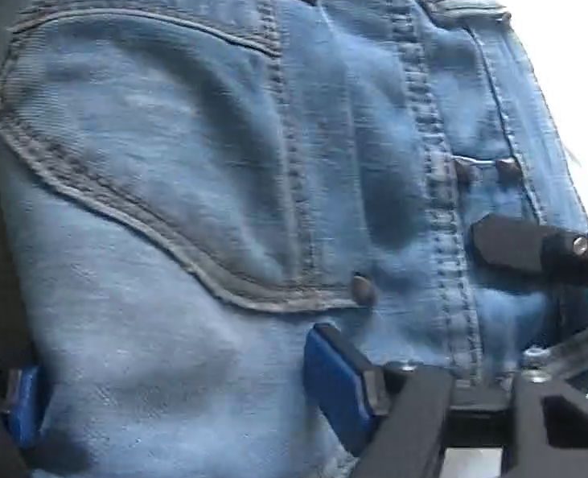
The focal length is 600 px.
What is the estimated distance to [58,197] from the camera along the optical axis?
0.131 m

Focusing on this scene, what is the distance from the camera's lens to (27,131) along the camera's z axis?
0.129 meters

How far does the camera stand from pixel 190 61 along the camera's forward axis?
153mm

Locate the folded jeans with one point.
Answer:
[228,146]

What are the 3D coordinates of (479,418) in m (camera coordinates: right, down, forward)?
(0.032, 0.030, 0.095)

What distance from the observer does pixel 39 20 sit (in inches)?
5.50

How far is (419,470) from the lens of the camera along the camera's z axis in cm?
7.5

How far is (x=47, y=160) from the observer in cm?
13.0

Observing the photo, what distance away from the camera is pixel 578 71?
647 millimetres

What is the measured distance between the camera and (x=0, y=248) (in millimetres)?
169

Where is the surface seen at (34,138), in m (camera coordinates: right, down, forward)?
(-0.060, -0.023, 0.130)
